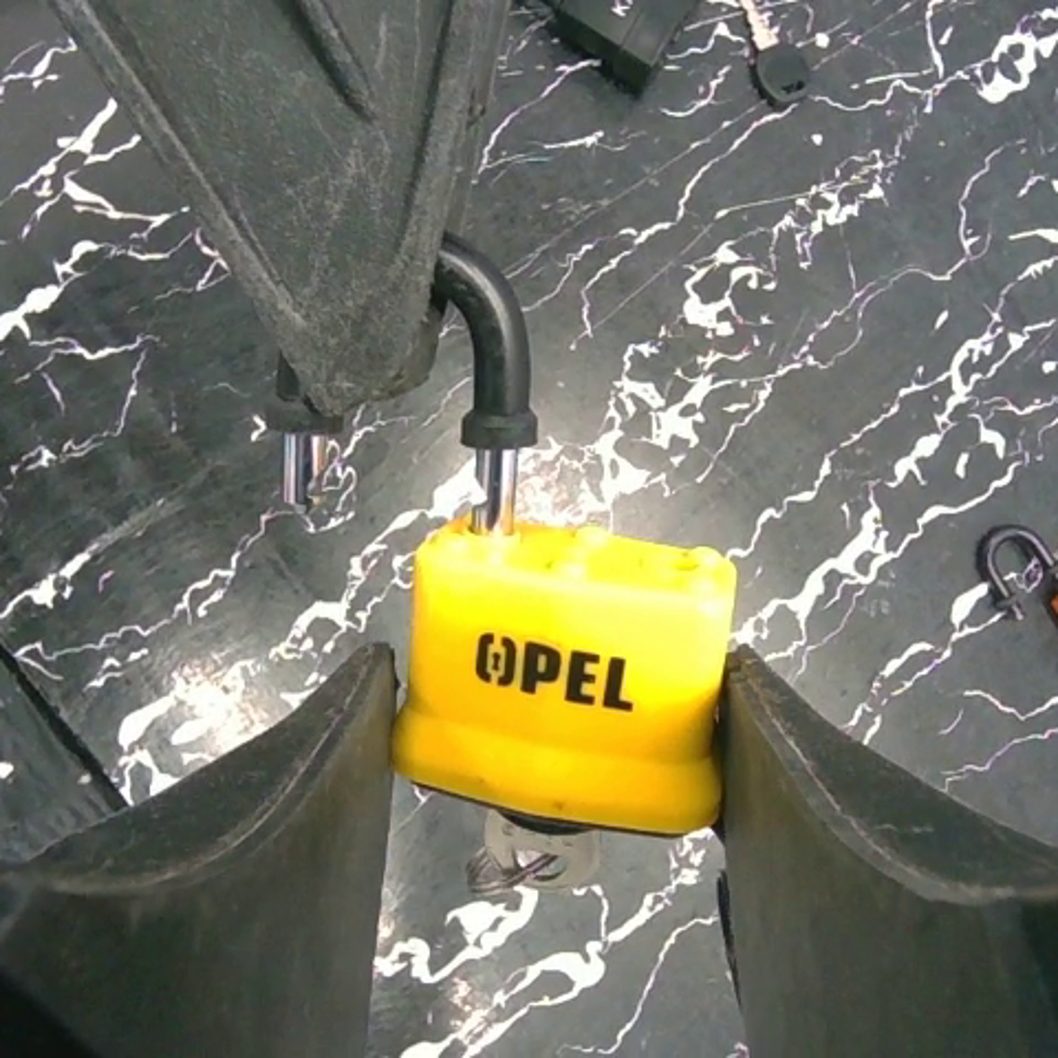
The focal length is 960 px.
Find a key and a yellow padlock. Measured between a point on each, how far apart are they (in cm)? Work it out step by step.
Key: at (783, 71), depth ≈ 44.0 cm
Yellow padlock: at (569, 622), depth ≈ 12.4 cm
Gap in the image plane ≈ 24.7 cm
Depth gap = 44.0 - 12.4 = 31.6 cm
Straight-line distance = √(gap in the image plane² + depth gap²) = √(24.7² + 31.6²) = 40.1 cm
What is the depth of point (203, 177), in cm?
11.1
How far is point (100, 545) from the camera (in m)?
0.380
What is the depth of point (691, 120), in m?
0.433
